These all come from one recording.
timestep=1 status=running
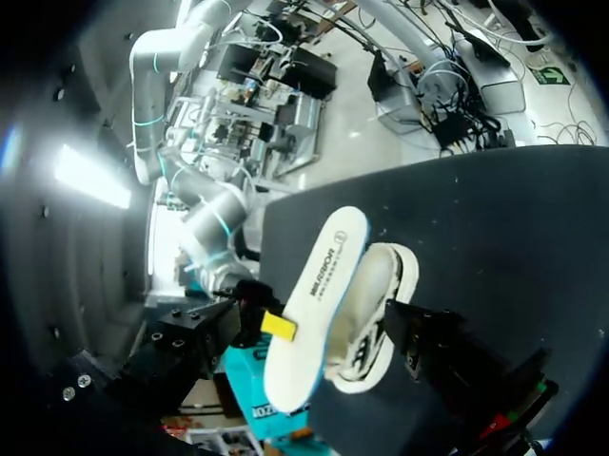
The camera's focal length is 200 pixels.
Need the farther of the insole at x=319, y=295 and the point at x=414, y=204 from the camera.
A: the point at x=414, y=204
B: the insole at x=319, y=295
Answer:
A
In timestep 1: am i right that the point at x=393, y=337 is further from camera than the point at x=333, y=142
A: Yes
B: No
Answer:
B
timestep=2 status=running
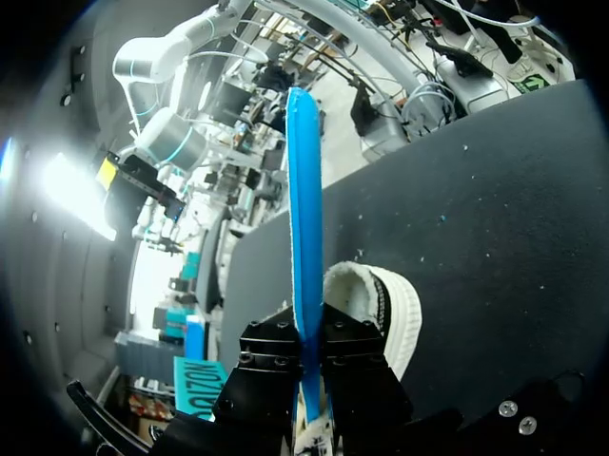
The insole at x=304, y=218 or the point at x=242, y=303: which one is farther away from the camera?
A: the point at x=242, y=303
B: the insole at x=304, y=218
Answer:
A
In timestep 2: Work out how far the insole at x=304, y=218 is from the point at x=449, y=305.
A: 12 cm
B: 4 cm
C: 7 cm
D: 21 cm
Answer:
A
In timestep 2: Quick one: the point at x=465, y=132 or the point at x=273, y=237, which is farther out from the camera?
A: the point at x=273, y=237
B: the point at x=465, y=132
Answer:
A
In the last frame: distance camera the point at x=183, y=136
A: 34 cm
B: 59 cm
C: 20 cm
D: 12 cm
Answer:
A
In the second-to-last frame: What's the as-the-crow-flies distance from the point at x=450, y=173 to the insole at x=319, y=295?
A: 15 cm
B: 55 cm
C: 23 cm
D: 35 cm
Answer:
C
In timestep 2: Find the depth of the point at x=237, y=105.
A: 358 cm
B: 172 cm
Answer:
B
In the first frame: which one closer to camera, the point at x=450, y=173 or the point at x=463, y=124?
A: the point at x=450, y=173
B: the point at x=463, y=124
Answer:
A
